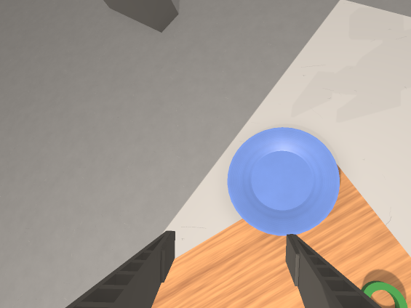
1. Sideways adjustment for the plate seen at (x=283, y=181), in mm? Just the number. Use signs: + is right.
81
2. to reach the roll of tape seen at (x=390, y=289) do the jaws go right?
yes
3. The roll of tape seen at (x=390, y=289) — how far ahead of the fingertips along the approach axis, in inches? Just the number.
6.2
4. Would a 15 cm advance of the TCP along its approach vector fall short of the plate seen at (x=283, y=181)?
yes
